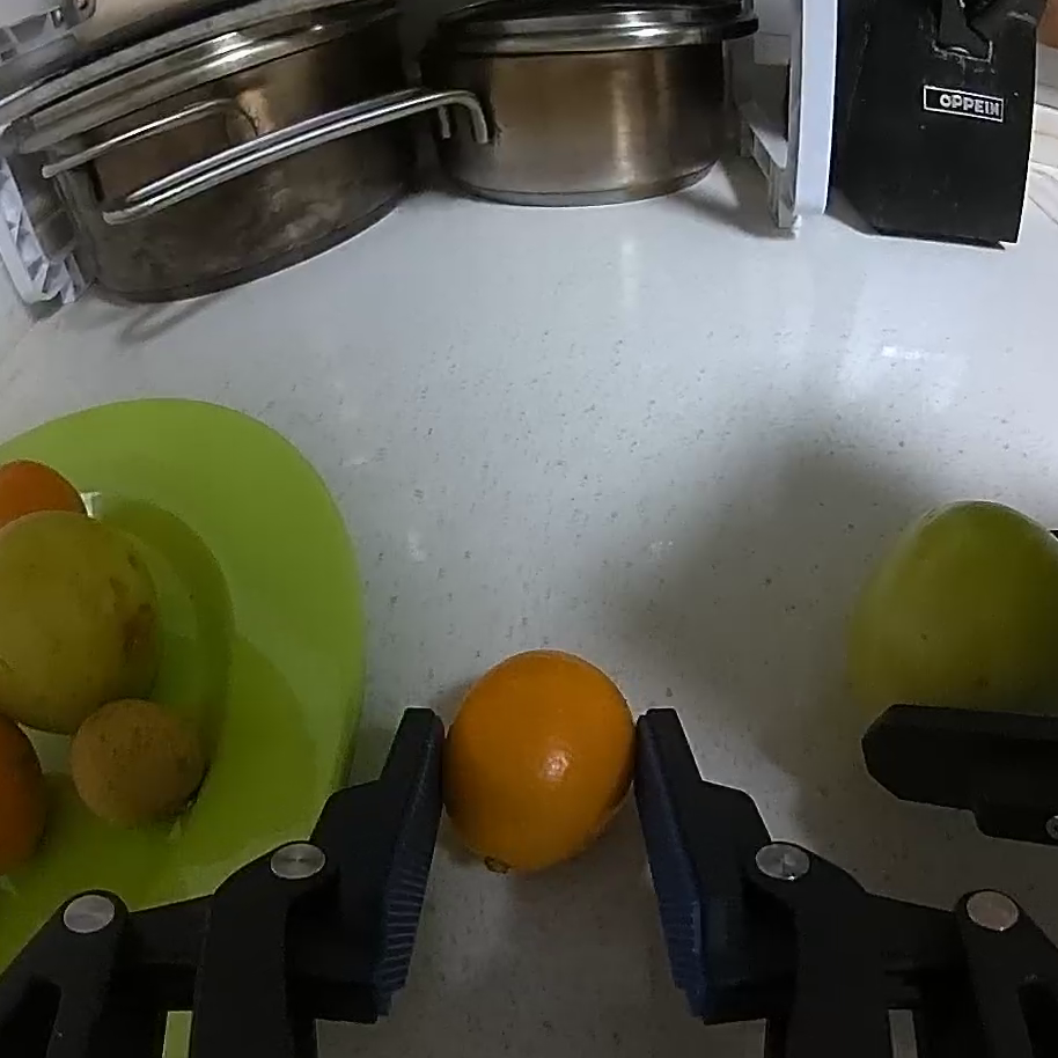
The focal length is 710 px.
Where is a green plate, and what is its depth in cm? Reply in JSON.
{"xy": [270, 504], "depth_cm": 16.7}
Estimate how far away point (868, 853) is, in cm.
11.5
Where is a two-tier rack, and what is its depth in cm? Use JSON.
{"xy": [808, 29], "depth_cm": 19.2}
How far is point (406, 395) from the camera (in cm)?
22.0
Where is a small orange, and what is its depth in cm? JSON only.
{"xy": [542, 758], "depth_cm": 10.7}
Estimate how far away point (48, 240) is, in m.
0.293
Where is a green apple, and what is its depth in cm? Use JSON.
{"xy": [970, 608], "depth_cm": 9.9}
